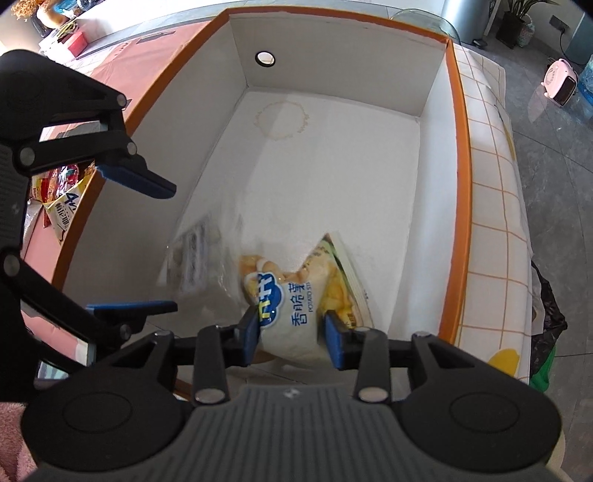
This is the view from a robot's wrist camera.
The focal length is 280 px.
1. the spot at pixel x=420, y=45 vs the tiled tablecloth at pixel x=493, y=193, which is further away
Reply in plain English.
Between the tiled tablecloth at pixel x=493, y=193 and the spot at pixel x=420, y=45, the one that lies farther from the camera is the tiled tablecloth at pixel x=493, y=193.
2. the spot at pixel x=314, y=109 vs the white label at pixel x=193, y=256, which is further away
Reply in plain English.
Between the white label at pixel x=193, y=256 and the spot at pixel x=314, y=109, the one that lies farther from the camera is the spot at pixel x=314, y=109.
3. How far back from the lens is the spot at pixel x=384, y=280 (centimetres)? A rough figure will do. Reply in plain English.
Seen from the camera, the spot at pixel x=384, y=280 lies at a depth of 22 centimetres.
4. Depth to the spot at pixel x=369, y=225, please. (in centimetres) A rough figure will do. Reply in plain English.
Measured from the camera, the spot at pixel x=369, y=225 is 24 centimetres away.
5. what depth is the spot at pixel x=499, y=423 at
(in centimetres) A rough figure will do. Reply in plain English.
The camera sees the spot at pixel x=499, y=423 at a depth of 4 centimetres.
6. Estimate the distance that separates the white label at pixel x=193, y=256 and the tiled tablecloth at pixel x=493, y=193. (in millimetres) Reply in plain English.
The segment joining the white label at pixel x=193, y=256 and the tiled tablecloth at pixel x=493, y=193 has a length of 304 millimetres.
